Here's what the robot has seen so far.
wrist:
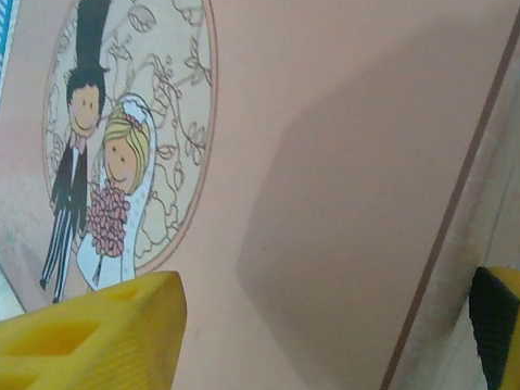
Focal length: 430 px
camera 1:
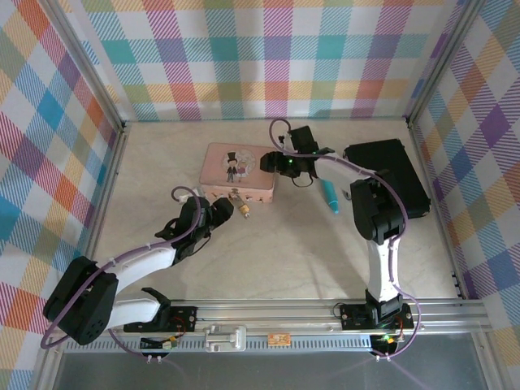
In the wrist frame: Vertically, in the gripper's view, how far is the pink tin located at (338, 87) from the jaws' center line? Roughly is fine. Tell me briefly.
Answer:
Approximately 41 mm up.
